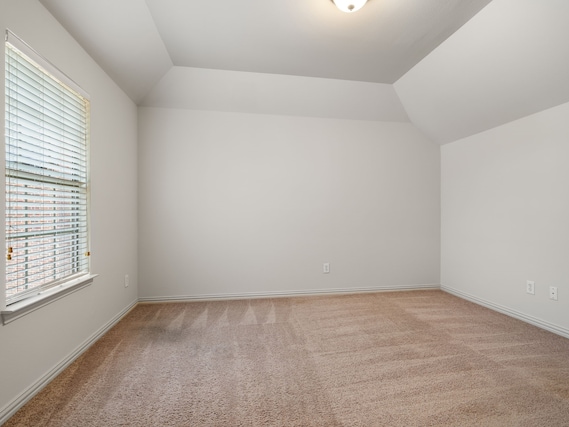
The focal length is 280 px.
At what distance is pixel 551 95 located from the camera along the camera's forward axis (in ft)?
7.84

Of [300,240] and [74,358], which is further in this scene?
[300,240]

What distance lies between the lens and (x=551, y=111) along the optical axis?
251 centimetres

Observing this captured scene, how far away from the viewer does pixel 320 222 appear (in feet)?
12.3

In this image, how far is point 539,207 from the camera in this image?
8.60 ft

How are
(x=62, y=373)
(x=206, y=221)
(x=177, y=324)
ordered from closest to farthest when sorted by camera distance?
(x=62, y=373)
(x=177, y=324)
(x=206, y=221)

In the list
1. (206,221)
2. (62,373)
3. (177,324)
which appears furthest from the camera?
(206,221)

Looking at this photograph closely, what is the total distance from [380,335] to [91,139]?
2975 mm

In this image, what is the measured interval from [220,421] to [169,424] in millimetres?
260

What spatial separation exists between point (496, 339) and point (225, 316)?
99.8 inches

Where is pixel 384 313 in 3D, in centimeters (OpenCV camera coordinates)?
(110, 109, 305)

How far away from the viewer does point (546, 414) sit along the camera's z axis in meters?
1.49

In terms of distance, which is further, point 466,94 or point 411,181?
point 411,181

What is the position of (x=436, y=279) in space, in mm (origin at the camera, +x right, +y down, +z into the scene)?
(2180, 945, 3961)

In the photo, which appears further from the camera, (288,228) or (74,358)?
(288,228)

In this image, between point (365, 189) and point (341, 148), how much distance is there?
0.65 meters

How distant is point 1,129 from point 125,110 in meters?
1.67

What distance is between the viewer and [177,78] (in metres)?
3.16

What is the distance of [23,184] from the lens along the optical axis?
170cm

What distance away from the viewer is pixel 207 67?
3093 millimetres

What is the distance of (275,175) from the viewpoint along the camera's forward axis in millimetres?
3647

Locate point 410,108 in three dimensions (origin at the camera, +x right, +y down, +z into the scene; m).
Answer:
(1.64, -1.36, 3.61)

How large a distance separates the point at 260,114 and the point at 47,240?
2.54 metres
